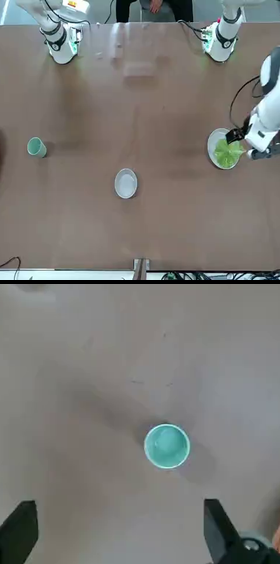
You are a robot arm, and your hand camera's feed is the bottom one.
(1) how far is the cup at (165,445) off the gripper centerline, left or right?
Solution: 2.4 inches right to line up with the cup at (165,445).
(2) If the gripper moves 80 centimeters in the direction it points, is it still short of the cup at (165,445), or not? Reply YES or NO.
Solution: NO
